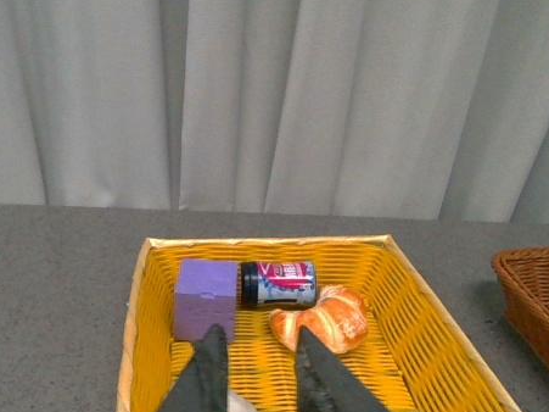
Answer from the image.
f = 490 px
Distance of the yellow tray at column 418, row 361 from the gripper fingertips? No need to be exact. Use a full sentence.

The yellow tray lies roughly 395 millimeters from the fingertips.

